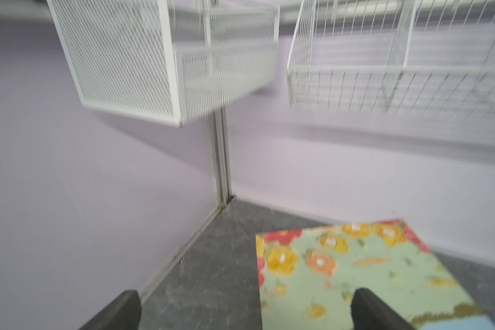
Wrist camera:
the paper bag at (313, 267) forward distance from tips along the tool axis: 12.5 cm
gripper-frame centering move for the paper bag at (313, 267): Right by 8.7 cm; down by 11.5 cm
